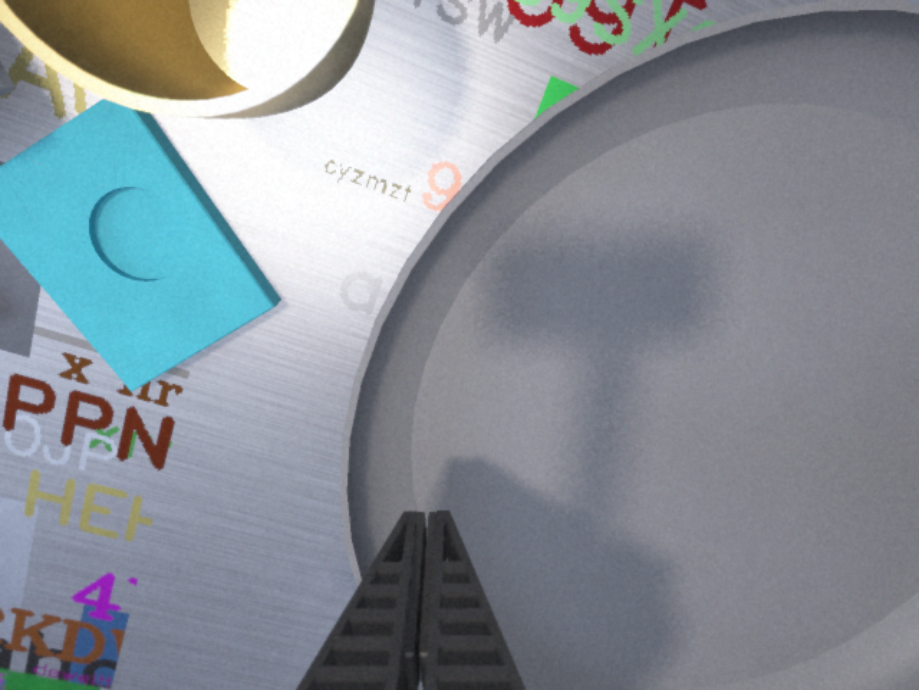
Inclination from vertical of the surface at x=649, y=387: 90°
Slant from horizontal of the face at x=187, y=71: 82°
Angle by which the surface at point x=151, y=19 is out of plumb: 8°
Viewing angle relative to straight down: 19°
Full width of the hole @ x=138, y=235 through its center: 24mm
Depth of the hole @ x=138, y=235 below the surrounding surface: 3mm
